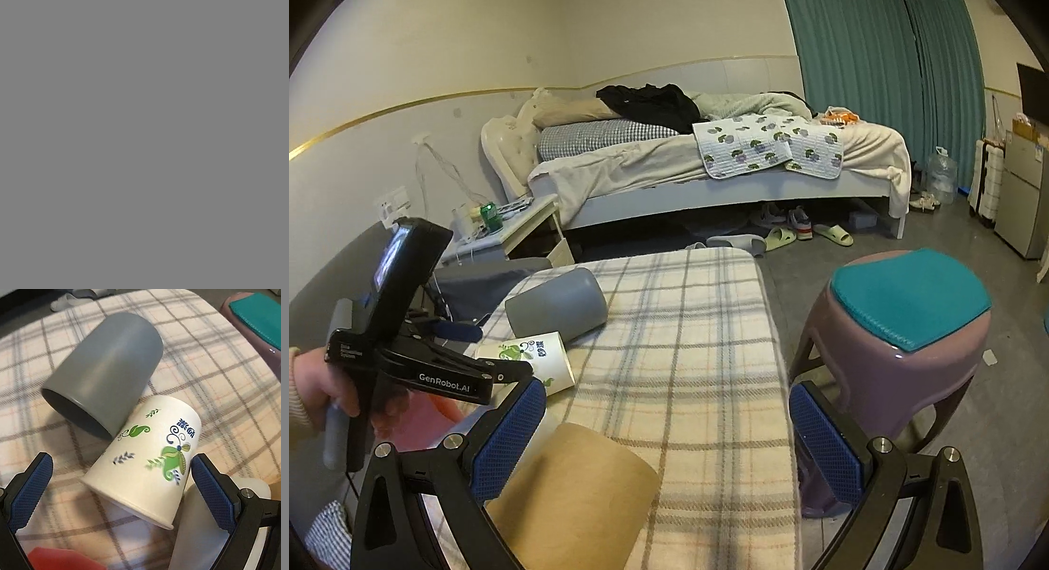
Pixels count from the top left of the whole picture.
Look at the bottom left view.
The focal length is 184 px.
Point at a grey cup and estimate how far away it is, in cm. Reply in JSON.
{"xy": [104, 373], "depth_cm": 12.0}
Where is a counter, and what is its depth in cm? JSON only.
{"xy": [203, 367], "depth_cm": 20.0}
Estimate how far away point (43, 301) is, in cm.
109.7
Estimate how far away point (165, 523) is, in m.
0.08
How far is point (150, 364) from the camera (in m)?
0.15
